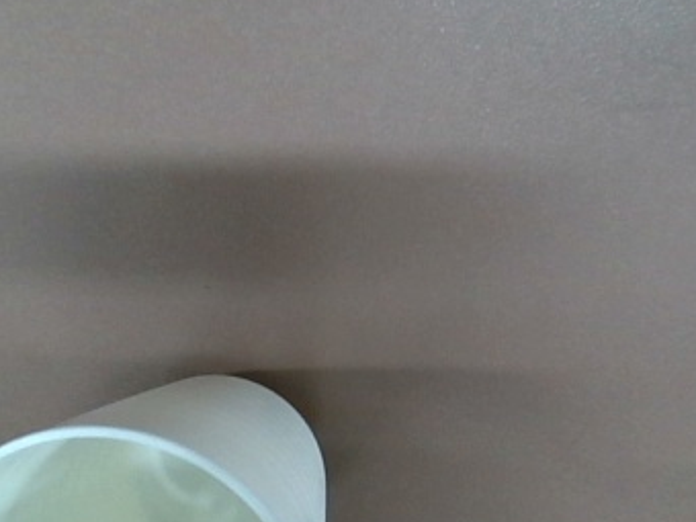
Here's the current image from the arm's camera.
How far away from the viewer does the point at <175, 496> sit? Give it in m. The point at <175, 496> sits about 0.216 m away.
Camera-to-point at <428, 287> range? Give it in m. 0.202 m, roughly.
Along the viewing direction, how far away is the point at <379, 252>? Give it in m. It's roughly 0.201 m from the lens.
